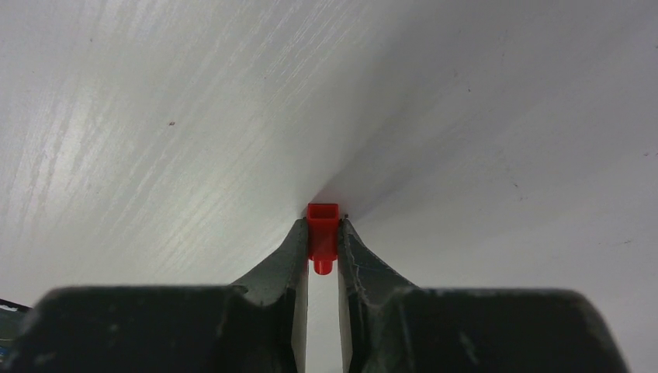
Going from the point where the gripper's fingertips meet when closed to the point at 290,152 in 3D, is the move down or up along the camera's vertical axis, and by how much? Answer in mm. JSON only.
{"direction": "up", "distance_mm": 30}

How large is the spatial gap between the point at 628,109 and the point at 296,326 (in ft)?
0.44

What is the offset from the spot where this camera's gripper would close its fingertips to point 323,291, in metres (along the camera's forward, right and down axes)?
(0.039, -0.001, 0.042)

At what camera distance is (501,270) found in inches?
6.97

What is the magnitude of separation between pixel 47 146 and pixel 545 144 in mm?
189

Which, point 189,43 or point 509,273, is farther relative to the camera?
point 509,273

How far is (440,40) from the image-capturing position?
0.10m

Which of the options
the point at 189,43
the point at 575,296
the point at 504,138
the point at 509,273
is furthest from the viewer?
the point at 509,273

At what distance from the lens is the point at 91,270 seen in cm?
17.5

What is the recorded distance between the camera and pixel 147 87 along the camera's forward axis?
11.1 cm

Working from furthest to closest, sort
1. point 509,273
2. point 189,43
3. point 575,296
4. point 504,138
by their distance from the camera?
1. point 509,273
2. point 504,138
3. point 189,43
4. point 575,296

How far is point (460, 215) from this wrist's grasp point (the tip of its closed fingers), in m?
0.06

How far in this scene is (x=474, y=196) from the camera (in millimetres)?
143

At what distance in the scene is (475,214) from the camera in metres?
0.15

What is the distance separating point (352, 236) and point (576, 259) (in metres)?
0.13

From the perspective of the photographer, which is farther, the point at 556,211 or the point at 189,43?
the point at 556,211

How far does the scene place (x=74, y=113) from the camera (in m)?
0.12

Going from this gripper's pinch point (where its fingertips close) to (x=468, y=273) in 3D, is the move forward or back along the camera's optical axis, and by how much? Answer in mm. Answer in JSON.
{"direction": "forward", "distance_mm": 29}

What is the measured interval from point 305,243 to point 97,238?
4.44 inches

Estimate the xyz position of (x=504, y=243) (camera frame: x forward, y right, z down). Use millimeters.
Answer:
(163, 87, 27)

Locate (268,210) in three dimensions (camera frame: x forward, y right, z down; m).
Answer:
(0.148, -0.026, 0.010)

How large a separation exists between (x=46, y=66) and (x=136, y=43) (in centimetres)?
3.2

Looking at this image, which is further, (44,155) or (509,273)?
(509,273)

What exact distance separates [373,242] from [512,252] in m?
0.07

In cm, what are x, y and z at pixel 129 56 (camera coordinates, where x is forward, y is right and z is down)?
(10.5, -6.2, -4.1)

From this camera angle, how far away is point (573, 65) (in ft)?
0.35

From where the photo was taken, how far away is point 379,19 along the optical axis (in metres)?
0.10
